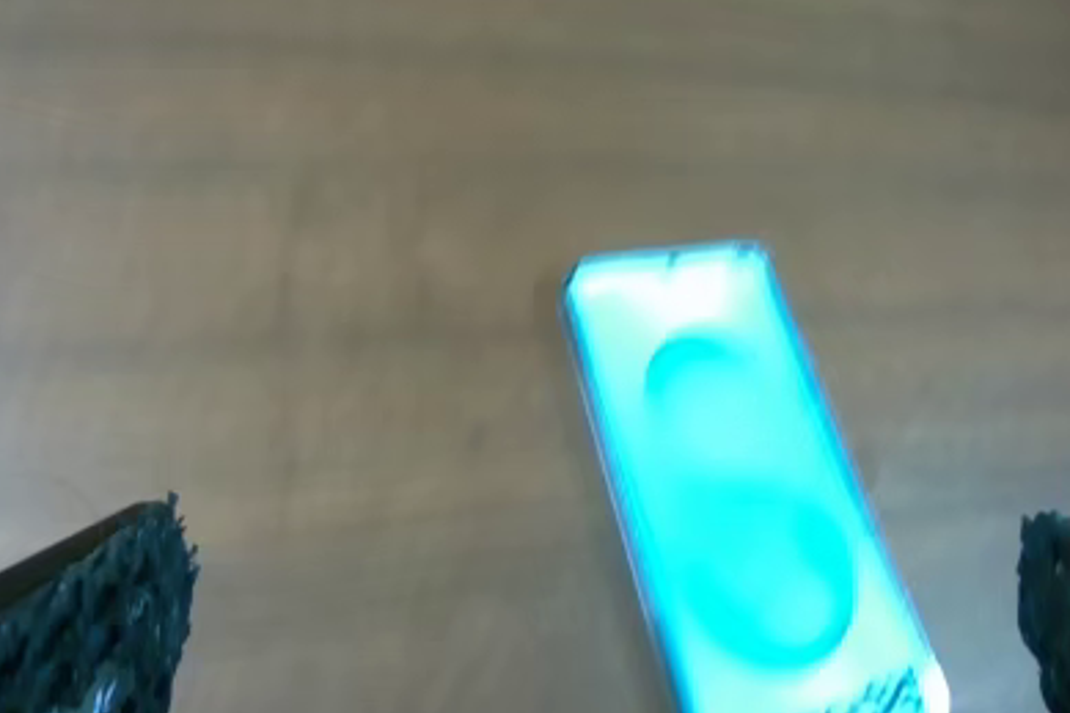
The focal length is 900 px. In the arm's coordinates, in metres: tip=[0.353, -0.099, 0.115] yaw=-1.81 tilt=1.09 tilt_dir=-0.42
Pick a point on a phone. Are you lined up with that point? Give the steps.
Phone: pixel (782, 623)
Where the gripper would land, going straight down: (428, 705)
Offset right in the picture ≈ 0.086 m
Offset up in the picture ≈ 0.022 m
Picture right, in the arm's axes = (cos(yaw), sin(yaw)) = (cos(-1.81), sin(-1.81)) = (-0.237, -0.972)
Picture up, in the arm's axes = (-sin(yaw), cos(yaw)) = (0.972, -0.237)
Move = offset right * picture right + offset up * picture up = 0.086 * (-0.237, -0.972) + 0.022 * (0.972, -0.237) = (0.001, -0.089) m
New position = tip + move = (0.353, -0.099) + (0.001, -0.089) = (0.354, -0.188) m
Length of the move = sqrt(0.001^2 + (-0.089)^2) = 0.089 m
Lined up (within 0.02 m)? 0.089 >= 0.02, so no
